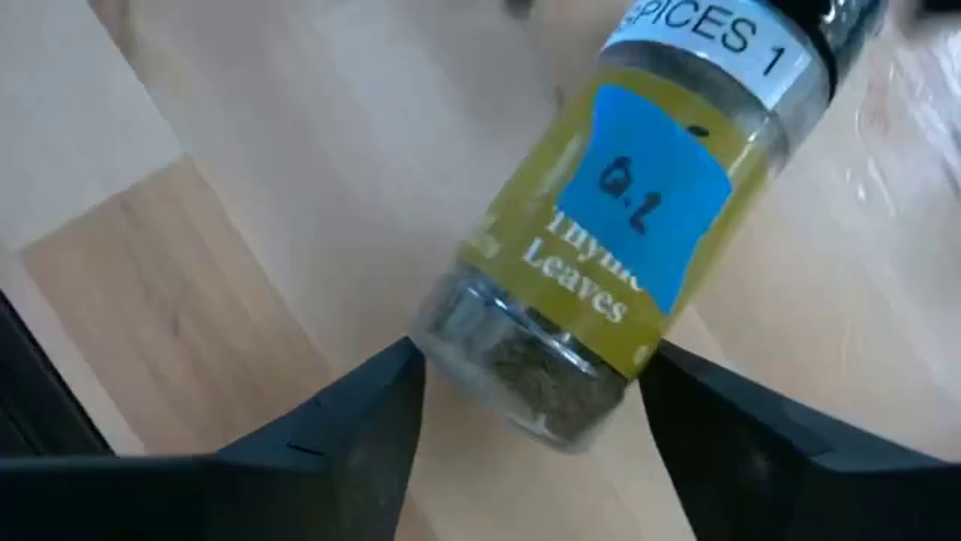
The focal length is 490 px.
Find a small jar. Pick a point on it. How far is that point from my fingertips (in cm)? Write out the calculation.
Where the fingertips would meet: pixel (537, 355), depth ≈ 10.9 cm
Small jar: pixel (598, 239), depth ≈ 8.1 cm
Ahead = object depth − fingertip depth = 8.1 − 10.9 = -2.8 cm
Right of the fingertips ≈ 0.8 cm
Down from the fingertips ≈ -2.4 cm
Total distance = √(ahead² + right² + down²) = √((-2.8)² + 0.8² + (-2.4)²) = 3.8 cm
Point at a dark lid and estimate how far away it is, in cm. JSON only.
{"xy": [843, 36], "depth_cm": 8.7}
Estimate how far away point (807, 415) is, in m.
0.068
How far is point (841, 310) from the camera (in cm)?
13.0
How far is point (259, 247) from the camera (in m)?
0.119
